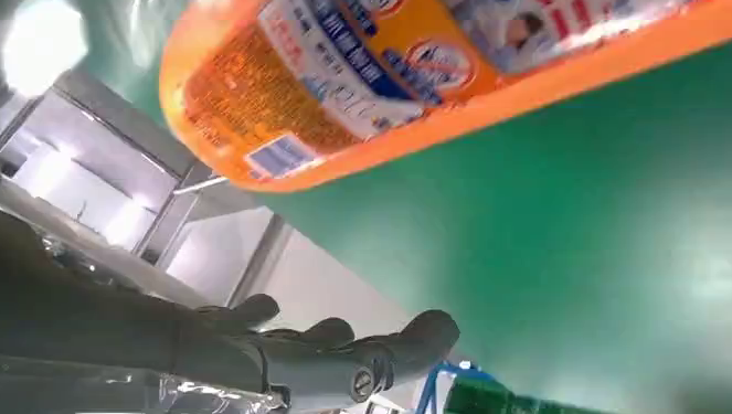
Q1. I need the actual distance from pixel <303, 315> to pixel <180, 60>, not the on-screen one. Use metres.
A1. Approximately 0.955 metres.

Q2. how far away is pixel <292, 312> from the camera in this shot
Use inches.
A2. Approximately 41.5 inches.

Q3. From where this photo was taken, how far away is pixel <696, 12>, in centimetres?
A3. Approximately 8.6 centimetres.

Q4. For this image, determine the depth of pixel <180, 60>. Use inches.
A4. Approximately 6.2 inches.

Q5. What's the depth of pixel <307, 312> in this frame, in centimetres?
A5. Approximately 106.9 centimetres.

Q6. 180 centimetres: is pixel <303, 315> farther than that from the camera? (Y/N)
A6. N.

